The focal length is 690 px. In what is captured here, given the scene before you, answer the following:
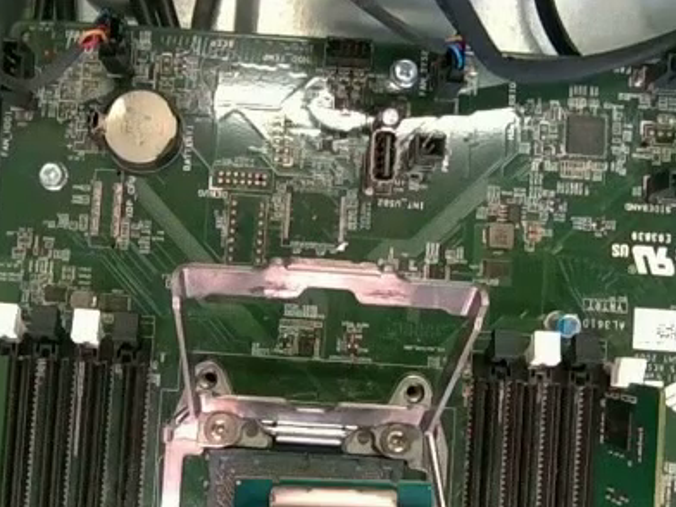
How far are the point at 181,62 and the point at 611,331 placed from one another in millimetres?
141

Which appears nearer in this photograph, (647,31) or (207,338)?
(207,338)

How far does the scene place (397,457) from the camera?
7.06 inches

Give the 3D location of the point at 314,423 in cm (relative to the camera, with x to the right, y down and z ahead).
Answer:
(-0.6, 4.5, 17.9)

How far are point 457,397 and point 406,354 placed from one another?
0.061ft

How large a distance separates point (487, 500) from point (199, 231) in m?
0.107

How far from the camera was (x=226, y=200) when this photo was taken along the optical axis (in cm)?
18.9

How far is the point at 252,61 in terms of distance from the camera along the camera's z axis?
194 millimetres

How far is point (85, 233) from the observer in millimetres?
185

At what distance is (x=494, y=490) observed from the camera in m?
0.184

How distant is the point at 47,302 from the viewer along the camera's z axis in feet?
0.596

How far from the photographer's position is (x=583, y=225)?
19.6cm

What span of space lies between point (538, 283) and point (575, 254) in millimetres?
13

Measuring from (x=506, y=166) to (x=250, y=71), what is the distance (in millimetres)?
76

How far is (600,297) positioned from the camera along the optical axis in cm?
19.5

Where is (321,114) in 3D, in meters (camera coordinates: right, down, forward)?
(-0.005, -0.038, 0.194)

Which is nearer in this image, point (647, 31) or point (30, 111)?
point (30, 111)

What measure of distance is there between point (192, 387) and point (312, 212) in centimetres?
5.8

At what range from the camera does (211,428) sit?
176 millimetres

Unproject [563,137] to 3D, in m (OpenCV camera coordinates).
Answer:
(0.063, -0.032, 0.199)
